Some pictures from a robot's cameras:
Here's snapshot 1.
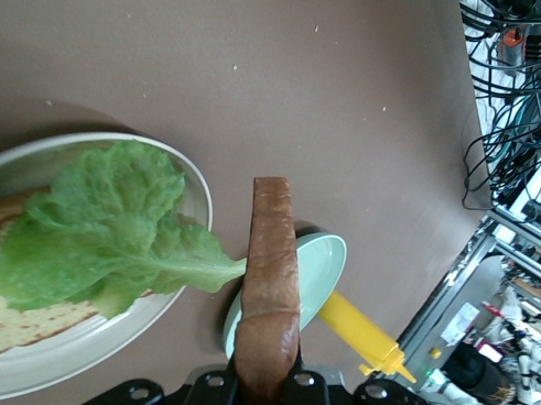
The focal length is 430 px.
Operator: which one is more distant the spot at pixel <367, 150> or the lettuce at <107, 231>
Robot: the spot at pixel <367, 150>
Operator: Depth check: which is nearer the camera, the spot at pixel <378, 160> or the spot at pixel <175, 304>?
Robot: the spot at pixel <175, 304>
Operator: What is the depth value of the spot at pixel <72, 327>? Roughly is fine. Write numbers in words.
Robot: thirty-two centimetres
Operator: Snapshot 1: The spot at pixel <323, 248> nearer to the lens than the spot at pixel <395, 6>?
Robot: nope
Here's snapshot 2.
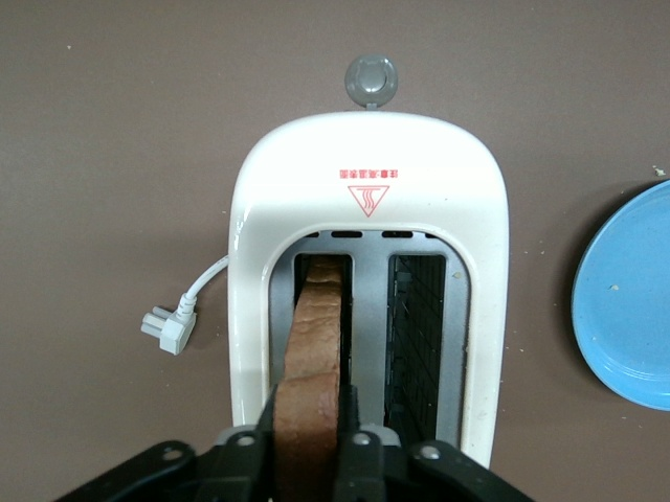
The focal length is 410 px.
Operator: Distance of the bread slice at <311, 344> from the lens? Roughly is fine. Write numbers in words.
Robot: fifteen centimetres
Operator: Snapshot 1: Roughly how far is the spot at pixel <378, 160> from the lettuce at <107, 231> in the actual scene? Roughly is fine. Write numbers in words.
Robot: forty centimetres
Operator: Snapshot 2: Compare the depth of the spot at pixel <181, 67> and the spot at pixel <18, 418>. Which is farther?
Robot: the spot at pixel <18, 418>
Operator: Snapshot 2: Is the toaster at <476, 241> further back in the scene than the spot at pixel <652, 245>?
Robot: nope
